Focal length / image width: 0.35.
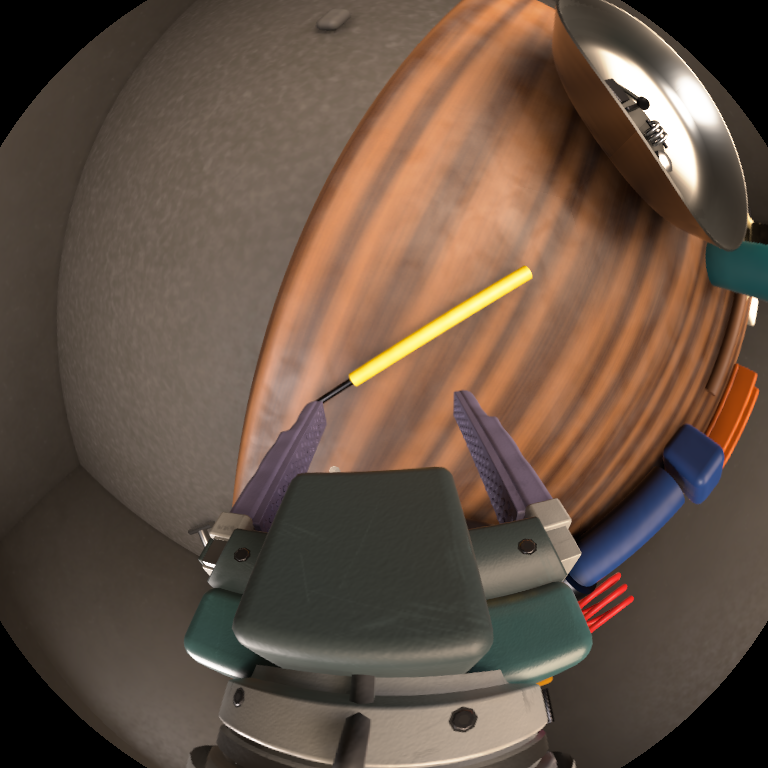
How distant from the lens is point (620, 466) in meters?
0.248

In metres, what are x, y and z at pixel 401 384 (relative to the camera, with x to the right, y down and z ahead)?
(0.014, 0.000, 0.217)

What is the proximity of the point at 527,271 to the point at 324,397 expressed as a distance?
0.185m

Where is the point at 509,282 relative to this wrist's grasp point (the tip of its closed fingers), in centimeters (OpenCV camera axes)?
(8.8, -8.9, 0.6)

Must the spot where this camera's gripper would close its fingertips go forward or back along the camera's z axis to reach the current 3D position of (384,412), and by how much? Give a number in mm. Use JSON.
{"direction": "forward", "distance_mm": 58}

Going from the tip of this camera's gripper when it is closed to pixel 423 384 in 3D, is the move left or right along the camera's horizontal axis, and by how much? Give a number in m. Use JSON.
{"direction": "right", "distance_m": 0.029}

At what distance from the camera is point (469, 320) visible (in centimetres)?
19.7

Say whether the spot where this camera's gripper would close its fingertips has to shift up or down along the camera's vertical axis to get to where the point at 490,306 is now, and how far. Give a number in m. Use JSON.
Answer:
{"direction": "up", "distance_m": 0.075}

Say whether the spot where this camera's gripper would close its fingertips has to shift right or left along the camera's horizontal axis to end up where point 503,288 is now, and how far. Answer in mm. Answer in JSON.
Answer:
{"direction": "right", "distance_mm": 84}

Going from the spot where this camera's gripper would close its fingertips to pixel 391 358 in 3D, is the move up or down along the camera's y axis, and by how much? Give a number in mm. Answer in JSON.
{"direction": "up", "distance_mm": 34}

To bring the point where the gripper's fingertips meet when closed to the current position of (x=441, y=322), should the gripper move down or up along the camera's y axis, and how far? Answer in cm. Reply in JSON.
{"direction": "up", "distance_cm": 5.9}

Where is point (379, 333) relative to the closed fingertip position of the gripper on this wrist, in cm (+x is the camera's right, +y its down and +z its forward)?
(-0.6, -5.3, 3.5)

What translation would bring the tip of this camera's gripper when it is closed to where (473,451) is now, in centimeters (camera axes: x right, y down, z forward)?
(4.0, 1.7, -4.5)

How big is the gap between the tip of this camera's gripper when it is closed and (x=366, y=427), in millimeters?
70

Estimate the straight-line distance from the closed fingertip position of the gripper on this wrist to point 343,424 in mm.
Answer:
76

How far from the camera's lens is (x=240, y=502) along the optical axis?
82 mm

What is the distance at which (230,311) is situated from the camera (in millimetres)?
930

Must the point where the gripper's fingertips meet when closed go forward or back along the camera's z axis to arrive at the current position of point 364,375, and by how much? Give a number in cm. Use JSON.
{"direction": "forward", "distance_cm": 3.4}
